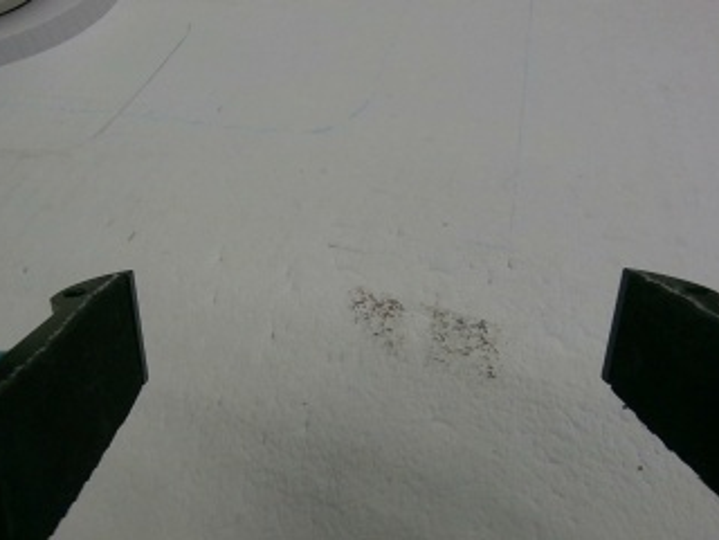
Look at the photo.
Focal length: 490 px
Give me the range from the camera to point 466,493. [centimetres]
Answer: 13.4 centimeters
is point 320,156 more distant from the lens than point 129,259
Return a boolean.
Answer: True
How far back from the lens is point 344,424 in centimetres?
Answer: 14.6 centimeters
